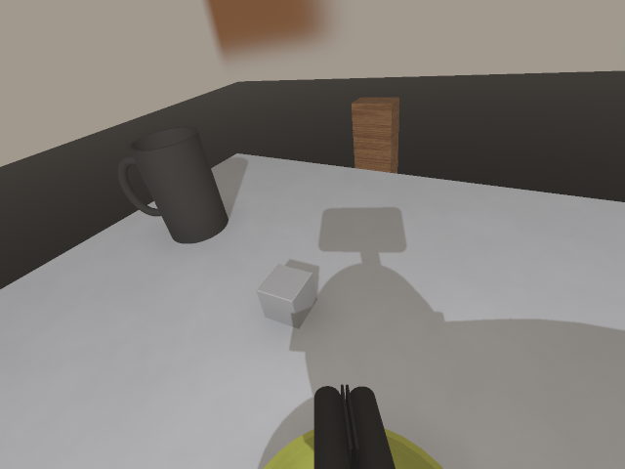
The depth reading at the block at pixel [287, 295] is 23.8 cm.
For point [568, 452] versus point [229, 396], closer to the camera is point [568, 452].
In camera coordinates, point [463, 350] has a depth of 21.9 cm.
